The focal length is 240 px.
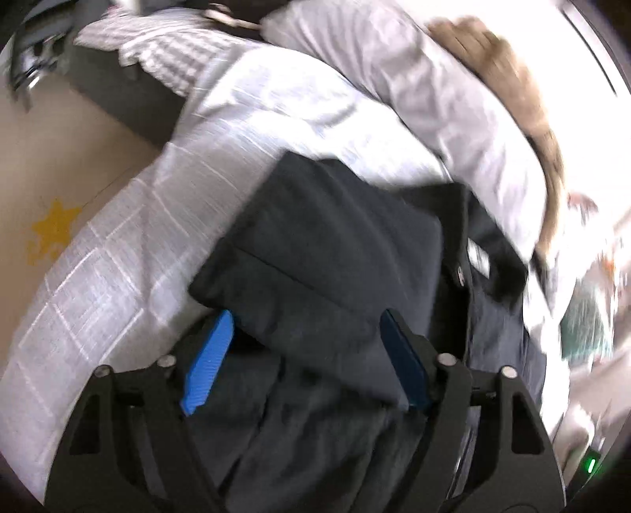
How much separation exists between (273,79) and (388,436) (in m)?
0.48

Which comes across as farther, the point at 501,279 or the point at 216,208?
the point at 501,279

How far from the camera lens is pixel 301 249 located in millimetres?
152

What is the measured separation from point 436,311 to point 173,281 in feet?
0.86

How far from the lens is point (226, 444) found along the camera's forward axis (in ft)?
0.35

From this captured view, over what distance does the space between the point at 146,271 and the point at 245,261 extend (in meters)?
0.08

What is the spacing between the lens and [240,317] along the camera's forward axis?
13.0 centimetres

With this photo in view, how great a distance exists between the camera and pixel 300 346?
130 millimetres

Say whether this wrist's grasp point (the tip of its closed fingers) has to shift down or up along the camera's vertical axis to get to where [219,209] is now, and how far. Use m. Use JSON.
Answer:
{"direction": "up", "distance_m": 0.072}

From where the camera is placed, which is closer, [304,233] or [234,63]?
[304,233]

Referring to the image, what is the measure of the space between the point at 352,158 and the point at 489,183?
1.052ft

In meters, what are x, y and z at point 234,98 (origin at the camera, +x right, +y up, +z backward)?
(-0.111, 0.233, -0.302)

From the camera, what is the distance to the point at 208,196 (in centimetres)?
19.3

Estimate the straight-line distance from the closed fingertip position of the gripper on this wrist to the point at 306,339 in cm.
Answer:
1.4

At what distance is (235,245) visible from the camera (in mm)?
149

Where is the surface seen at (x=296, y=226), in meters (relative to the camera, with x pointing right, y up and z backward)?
(-0.007, 0.018, -0.158)

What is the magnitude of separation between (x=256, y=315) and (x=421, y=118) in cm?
49.4

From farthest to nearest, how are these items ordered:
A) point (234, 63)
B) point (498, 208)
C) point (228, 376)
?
point (498, 208) > point (234, 63) > point (228, 376)

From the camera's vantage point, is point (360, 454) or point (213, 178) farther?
point (213, 178)

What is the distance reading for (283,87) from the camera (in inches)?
12.68

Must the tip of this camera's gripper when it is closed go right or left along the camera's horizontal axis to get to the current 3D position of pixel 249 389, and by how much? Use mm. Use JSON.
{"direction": "left", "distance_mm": 36}

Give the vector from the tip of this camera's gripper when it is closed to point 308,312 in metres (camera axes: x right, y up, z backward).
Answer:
(0.001, 0.001, -0.007)

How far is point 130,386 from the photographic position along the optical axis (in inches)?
2.21

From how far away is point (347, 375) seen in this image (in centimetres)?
13.0

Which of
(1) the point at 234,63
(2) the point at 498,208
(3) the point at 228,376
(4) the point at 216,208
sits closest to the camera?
(3) the point at 228,376

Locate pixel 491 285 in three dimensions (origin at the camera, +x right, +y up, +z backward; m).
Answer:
(0.313, -0.056, -0.326)

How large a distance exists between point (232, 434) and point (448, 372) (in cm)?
12.4
